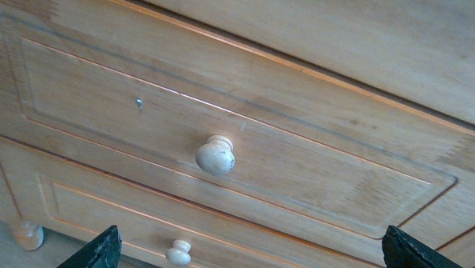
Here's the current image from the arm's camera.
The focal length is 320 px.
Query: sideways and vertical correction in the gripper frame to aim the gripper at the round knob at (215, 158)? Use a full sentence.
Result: The sideways and vertical offset from the gripper's axis to the round knob at (215, 158) is 1.1 cm to the left and 2.6 cm down.
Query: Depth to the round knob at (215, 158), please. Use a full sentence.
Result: The photo places the round knob at (215, 158) at a depth of 19.5 cm.
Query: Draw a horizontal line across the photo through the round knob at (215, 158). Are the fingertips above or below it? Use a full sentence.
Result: The fingertips appear below the round knob at (215, 158) in the photo.
